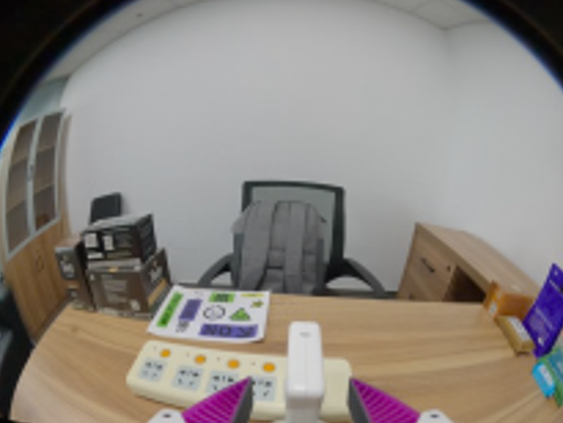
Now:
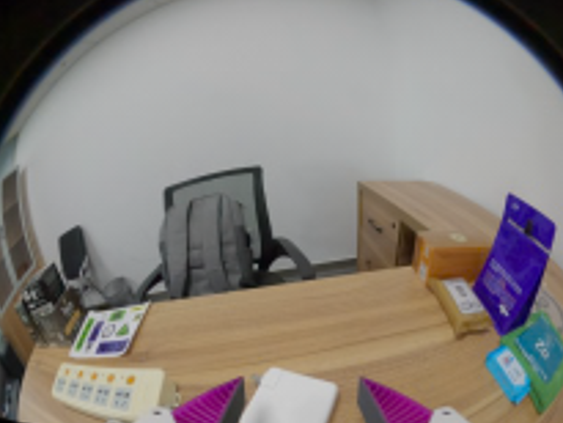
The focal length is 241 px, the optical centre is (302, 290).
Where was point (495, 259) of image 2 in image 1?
[538, 306]
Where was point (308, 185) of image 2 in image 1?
[363, 214]
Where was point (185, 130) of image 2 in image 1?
[260, 130]
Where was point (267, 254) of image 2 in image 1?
[332, 271]
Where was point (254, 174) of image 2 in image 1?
[336, 193]
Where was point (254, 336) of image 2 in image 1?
[398, 338]
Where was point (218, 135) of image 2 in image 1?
[291, 145]
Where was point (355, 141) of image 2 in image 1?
[412, 182]
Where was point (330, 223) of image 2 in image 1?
[373, 254]
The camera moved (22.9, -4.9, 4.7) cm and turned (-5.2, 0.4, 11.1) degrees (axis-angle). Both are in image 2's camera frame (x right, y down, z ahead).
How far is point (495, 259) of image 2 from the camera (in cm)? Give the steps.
Match in image 1: (538, 306)
Lens distortion: too large to triangulate
Depth ≈ 28.7 cm
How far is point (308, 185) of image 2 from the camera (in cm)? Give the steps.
Match in image 1: (363, 214)
Lens distortion: too large to triangulate
Depth ≈ 137.5 cm
